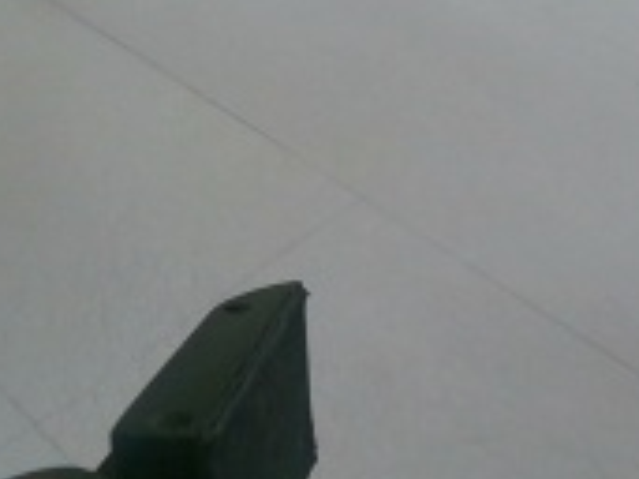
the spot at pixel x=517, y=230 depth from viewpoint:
20.3 centimetres.
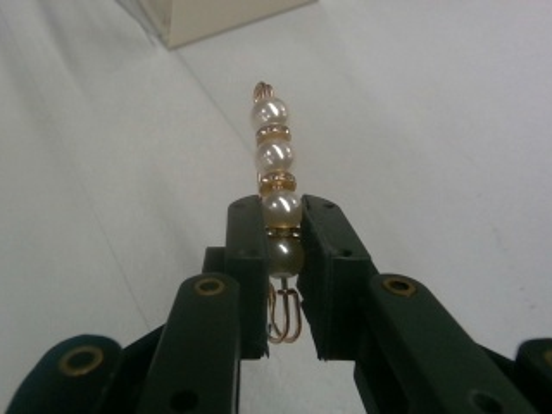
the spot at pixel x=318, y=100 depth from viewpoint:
24.1 centimetres.
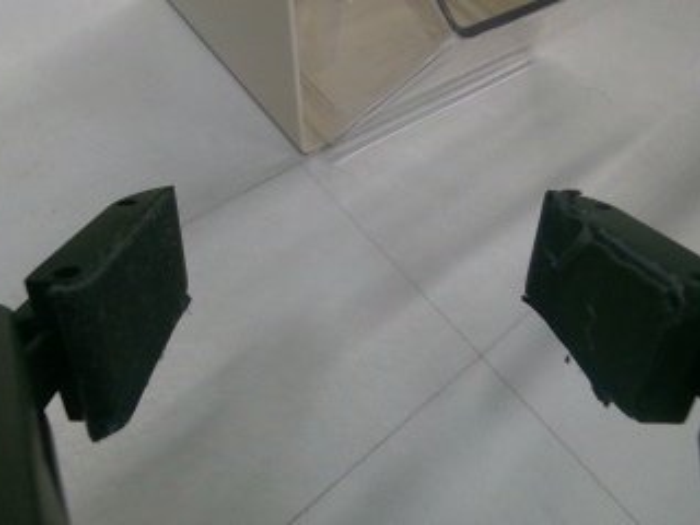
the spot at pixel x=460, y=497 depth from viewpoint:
12.5 centimetres.
